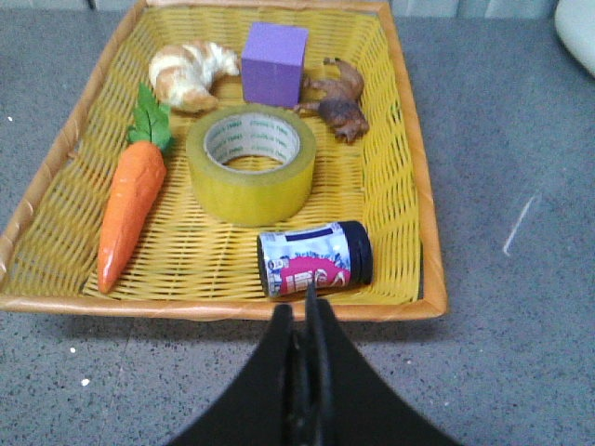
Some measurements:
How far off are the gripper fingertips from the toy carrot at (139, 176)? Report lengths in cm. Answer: 30.0 cm.
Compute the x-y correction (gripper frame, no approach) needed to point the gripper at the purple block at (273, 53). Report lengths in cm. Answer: Go 2.6 cm to the left and 5.9 cm up.
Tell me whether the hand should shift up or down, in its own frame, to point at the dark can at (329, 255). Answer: To aim directly at the dark can at (329, 255), the end effector must shift, in its own frame, down.
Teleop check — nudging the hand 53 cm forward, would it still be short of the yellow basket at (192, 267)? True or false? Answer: False.
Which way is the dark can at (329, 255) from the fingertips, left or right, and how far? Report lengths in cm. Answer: Close to 2.0 cm to the right.
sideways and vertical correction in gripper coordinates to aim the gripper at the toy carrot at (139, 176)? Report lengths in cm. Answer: The in-plane displacement from the gripper axis to the toy carrot at (139, 176) amounts to 13.3 cm to the left and 3.4 cm down.
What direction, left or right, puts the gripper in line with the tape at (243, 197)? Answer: Should be left.
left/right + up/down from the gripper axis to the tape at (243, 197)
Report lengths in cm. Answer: The sideways and vertical offset from the gripper's axis to the tape at (243, 197) is 4.6 cm to the left and 4.5 cm down.
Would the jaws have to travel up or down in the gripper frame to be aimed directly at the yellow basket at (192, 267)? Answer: Move down.
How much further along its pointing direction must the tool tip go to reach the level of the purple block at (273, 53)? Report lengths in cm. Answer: 37.7 cm or so.
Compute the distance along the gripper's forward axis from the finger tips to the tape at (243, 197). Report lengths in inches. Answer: Looks like 9.6 in.
